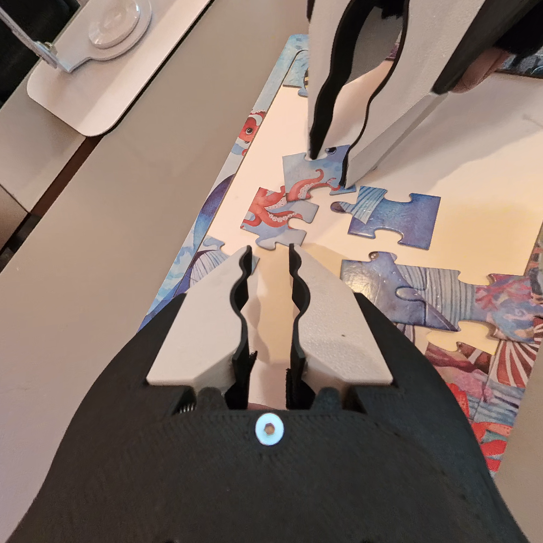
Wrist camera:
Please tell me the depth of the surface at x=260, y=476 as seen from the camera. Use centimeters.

4.3 cm

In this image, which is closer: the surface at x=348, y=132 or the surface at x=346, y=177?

the surface at x=346, y=177

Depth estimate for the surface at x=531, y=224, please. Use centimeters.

12.5 cm

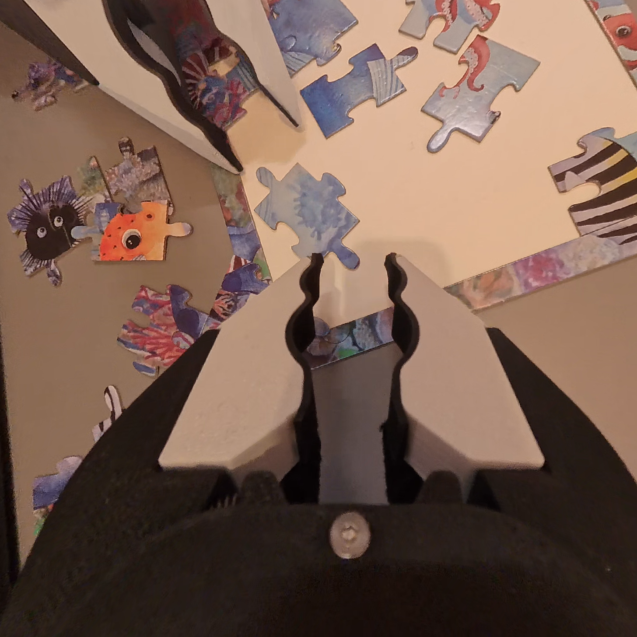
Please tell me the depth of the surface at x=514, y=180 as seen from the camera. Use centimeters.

14.9 cm

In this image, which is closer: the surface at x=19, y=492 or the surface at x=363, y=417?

the surface at x=363, y=417

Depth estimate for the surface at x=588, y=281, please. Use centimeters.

13.7 cm

